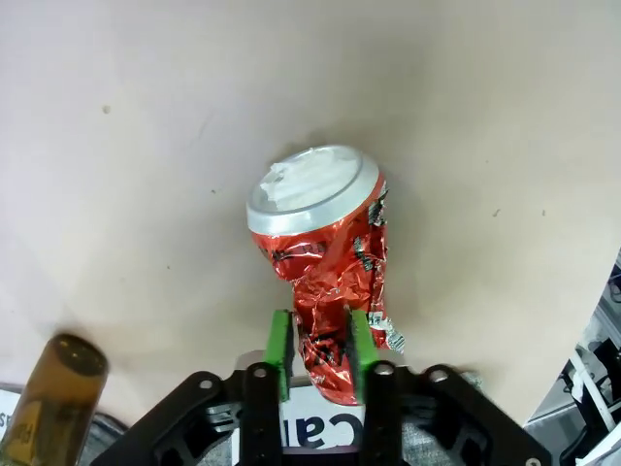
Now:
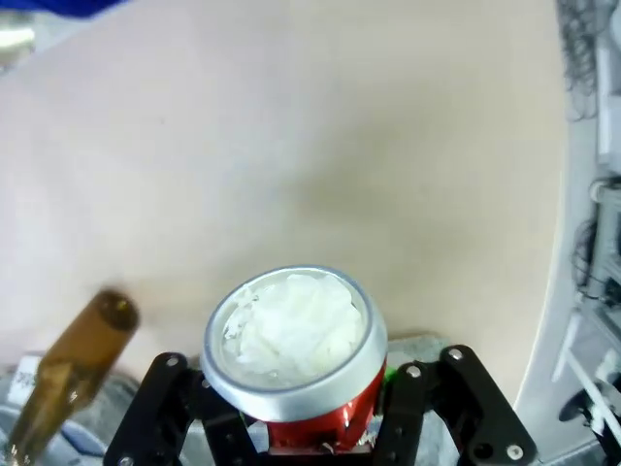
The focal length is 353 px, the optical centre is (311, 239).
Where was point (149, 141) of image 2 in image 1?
[88, 149]
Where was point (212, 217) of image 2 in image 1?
[192, 257]
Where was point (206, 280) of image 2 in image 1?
[188, 328]
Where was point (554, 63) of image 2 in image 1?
out of view
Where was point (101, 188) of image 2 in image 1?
[32, 216]
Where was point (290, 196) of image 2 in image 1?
hidden
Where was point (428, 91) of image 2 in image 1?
[521, 87]
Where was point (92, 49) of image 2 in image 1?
[1, 13]
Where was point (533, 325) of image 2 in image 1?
[566, 350]
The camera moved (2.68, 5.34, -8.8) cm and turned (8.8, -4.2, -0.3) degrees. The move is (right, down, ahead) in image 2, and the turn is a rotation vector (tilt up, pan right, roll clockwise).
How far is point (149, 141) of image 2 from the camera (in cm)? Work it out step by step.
Same point in image 1: (88, 149)
Lens distortion: too large to triangulate
Estimated depth ≈ 24.1 cm
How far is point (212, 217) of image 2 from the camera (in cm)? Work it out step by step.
Same point in image 1: (192, 257)
Lens distortion: small
With the camera's turn undone = (192, 257) rotated by (-8.8, 4.2, 0.3) degrees = (218, 311)
Shift in y = 311 - 217 = 94 px
Pixels from centre = 311 - 239 = 72 px
Depth = (focal length × move down - pixels from centre × move ahead) / shift = (353 × 5.34 - 72 × (-8.8)) / 94 = (1885.02 - (-633.6)) / 94 = 2518.62 / 94 = 26.8 cm
